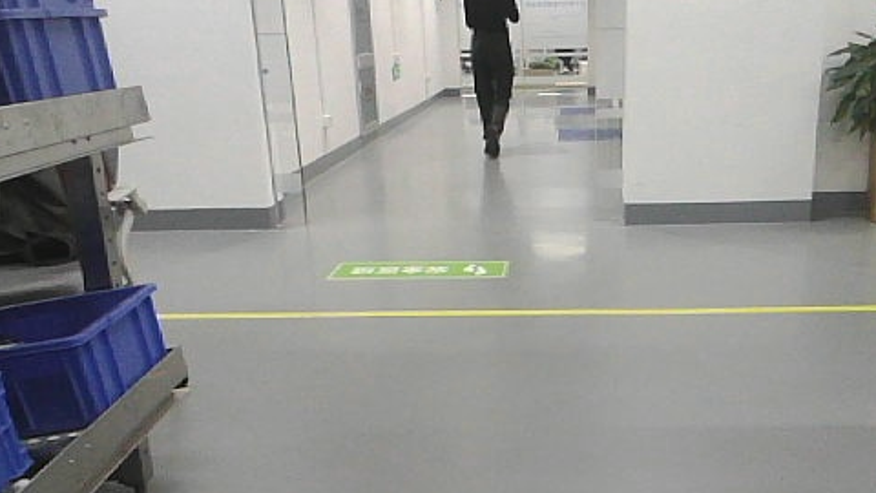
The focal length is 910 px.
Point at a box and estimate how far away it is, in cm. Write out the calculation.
Position in the image: (35, 53)
Endpoints: (33, 9), (46, 97)
Size in the image = √((46 - 33)² + (97 - 9)²) = 89 px
Physical size ≈ 13.4 cm
Distance from the camera = focal length × physical size / size in the image = 910 × 13.4 / 89 = 137.0 cm
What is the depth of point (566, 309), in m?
3.236
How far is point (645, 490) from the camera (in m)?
2.004
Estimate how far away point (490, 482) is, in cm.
204.9
